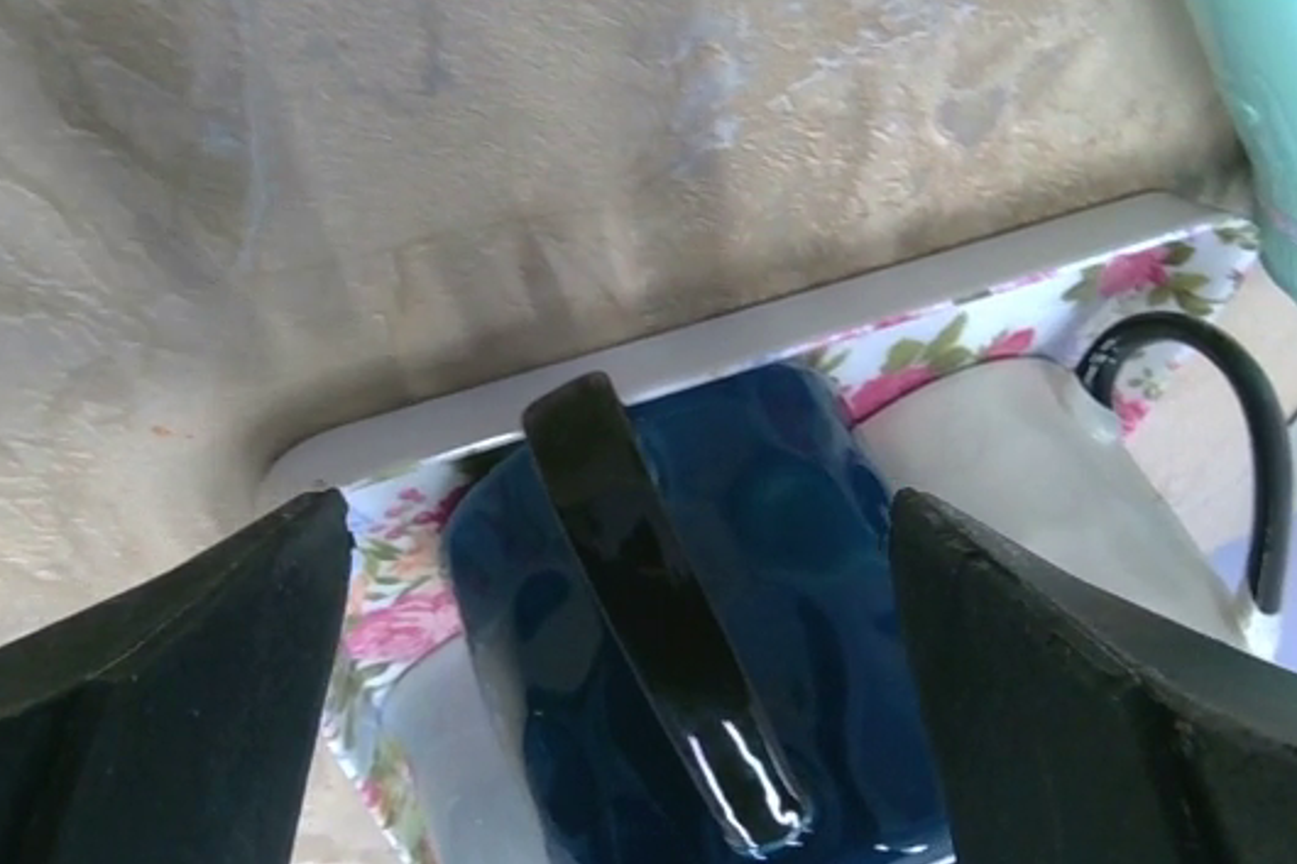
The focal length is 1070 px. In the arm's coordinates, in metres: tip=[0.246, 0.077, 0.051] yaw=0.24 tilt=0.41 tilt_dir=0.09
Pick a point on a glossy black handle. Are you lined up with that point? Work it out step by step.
Glossy black handle: at (659, 613)
Going straight down, the gripper lands at: (613, 567)
Error right in the picture ≈ 0.003 m
Error up in the picture ≈ -0.001 m
Picture right, in the arm's axes = (cos(yaw), sin(yaw)) = (cos(0.24), sin(0.24)) = (0.971, 0.238)
Picture up, in the arm's axes = (-sin(yaw), cos(yaw)) = (-0.238, 0.971)
Move = error right · picture right + error up · picture up = 0.003 · (0.971, 0.238) + (-0.001) · (-0.238, 0.971) = (0.003, 0.000) m
New position = tip + move = (0.246, 0.077) + (0.003, 0.000) = (0.249, 0.077) m
Length of the move = √(0.003² + 0.000²) = 0.003 m
Lined up (within 0.02 m)? 0.003 < 0.02, so yes
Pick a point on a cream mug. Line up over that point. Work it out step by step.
Cream mug: at (1016, 488)
Going straight down, the gripper lands at: (613, 567)
Error right in the picture ≈ 0.098 m
Error up in the picture ≈ -0.058 m (measured parallel to the ground, though from here the point appears above the landing spot)
Picture right, in the arm's axes = (cos(yaw), sin(yaw)) = (cos(0.24), sin(0.24)) = (0.971, 0.238)
Picture up, in the arm's axes = (-sin(yaw), cos(yaw)) = (-0.238, 0.971)
Move = error right · picture right + error up · picture up = 0.098 · (0.971, 0.238) + (-0.058) · (-0.238, 0.971) = (0.109, -0.033) m
New position = tip + move = (0.246, 0.077) + (0.109, -0.033) = (0.355, 0.044) m
Length of the move = √(0.109² + (-0.033)²) = 0.114 m
Lined up to begin with (within 0.02 m)? 0.114 ≥ 0.02, so no
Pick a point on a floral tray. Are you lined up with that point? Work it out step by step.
Floral tray: at (387, 622)
Going straight down, the gripper lands at: (613, 567)
Error right in the picture ≈ -0.034 m
Error up in the picture ≈ -0.083 m
Picture right, in the arm's axes = (cos(yaw), sin(yaw)) = (cos(0.24), sin(0.24)) = (0.971, 0.238)
Picture up, in the arm's axes = (-sin(yaw), cos(yaw)) = (-0.238, 0.971)
Move = error right · picture right + error up · picture up = -0.034 · (0.971, 0.238) + (-0.083) · (-0.238, 0.971) = (-0.013, -0.089) m
New position = tip + move = (0.246, 0.077) + (-0.013, -0.089) = (0.233, -0.012) m
Length of the move = √((-0.013)² + (-0.089)²) = 0.090 m
Lined up (within 0.02 m)? 0.090 ≥ 0.02, so no
